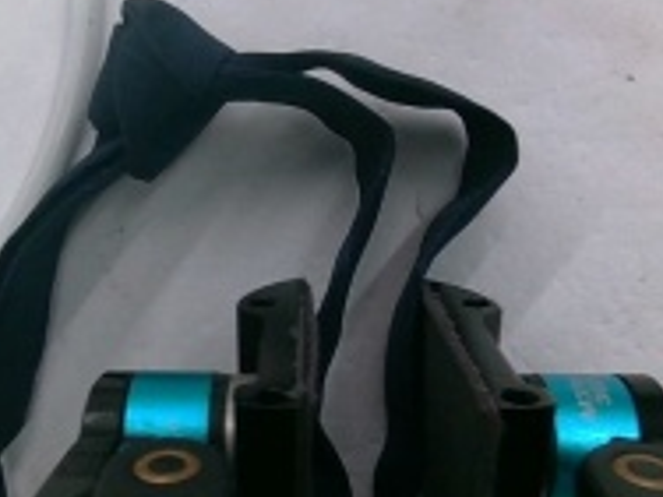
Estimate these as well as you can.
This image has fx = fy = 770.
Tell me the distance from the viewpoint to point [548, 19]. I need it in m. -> 0.12 m
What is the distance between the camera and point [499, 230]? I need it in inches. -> 5 in
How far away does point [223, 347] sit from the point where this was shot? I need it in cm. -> 12 cm
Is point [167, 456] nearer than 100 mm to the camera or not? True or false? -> true
